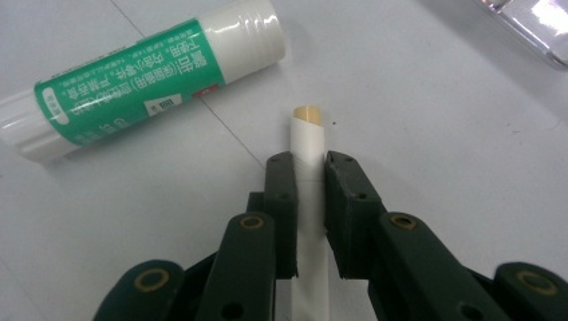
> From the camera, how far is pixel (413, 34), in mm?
roughly 128 millimetres
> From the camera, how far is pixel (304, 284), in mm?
roughly 87 millimetres
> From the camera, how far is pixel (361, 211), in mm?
roughly 70 millimetres
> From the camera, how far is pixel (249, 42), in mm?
roughly 100 millimetres
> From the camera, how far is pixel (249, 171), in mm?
roughly 113 millimetres
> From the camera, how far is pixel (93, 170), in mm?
roughly 111 millimetres
